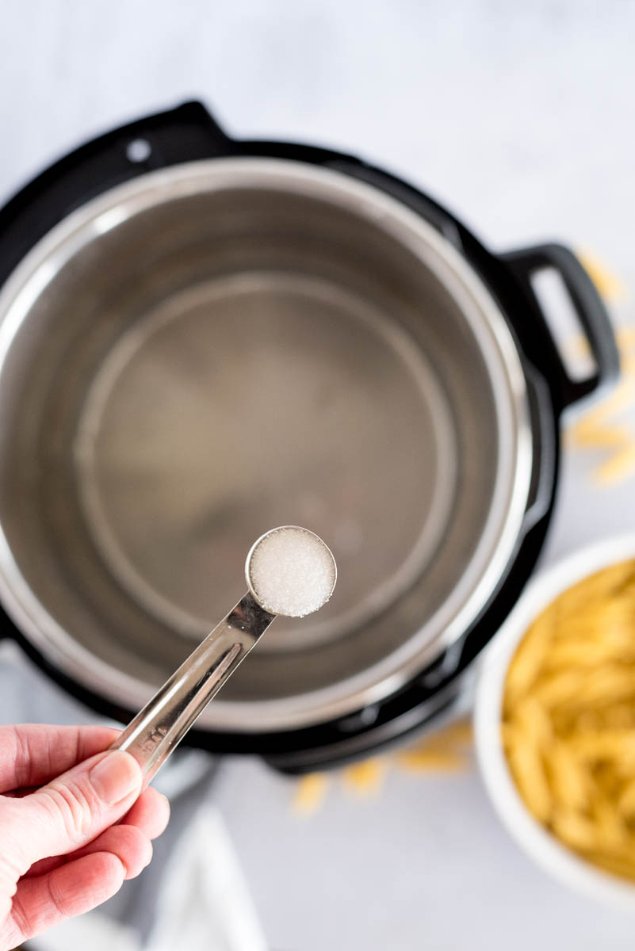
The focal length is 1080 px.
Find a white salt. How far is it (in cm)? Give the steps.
Pixel: (291, 571)
Endpoints: (268, 532), (313, 610)
Apparent span = √((313 − 268)² + (610 − 532)²) = 90 px
True span ≈ 3.0 cm
Depth = focal length × true span / apparent span = 1080 × 3.0 / 90 = 36.0 cm
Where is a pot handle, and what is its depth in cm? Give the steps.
Pixel: (583, 312)
Endpoints: (541, 246), (606, 386)
Apparent span = √((606 − 541)² + (386 − 246)²) = 154 px
True span ≈ 6.3 cm
Depth = focal length × true span / apparent span = 1080 × 6.3 / 154 = 44.2 cm
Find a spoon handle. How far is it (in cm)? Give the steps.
Pixel: (192, 686)
Endpoints: (135, 757), (258, 605)
Apparent span = √((258 − 135)² + (757 − 605)²) = 196 px
True span ≈ 6.4 cm
Depth = focal length × true span / apparent span = 1080 × 6.4 / 196 = 35.3 cm
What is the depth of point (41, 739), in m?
0.402
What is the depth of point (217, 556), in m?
0.523
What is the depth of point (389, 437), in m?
0.527
